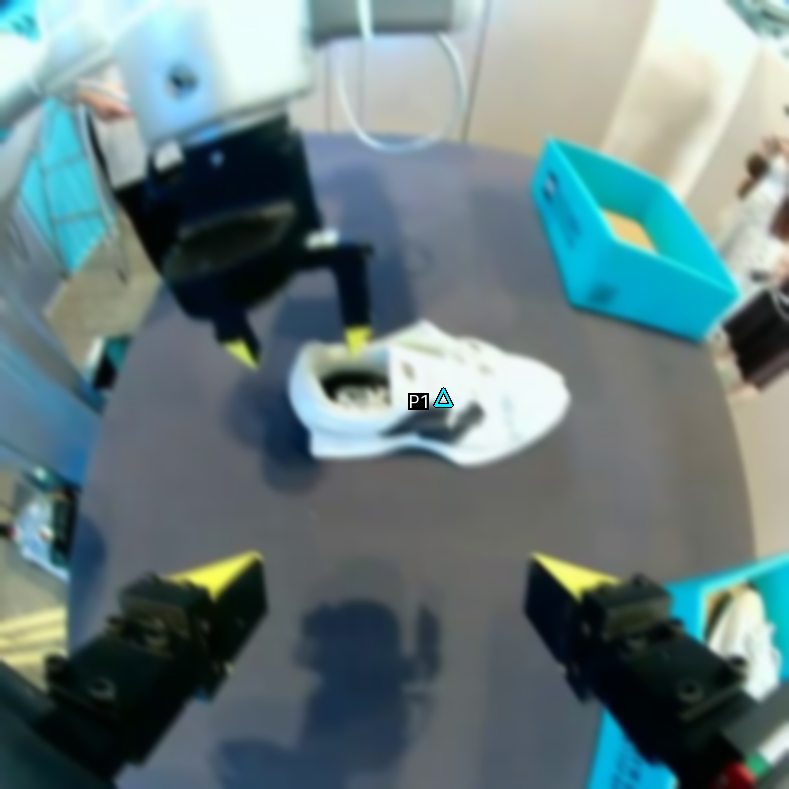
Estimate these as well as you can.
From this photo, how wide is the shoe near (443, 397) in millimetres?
127 mm

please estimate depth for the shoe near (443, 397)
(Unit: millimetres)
319 mm

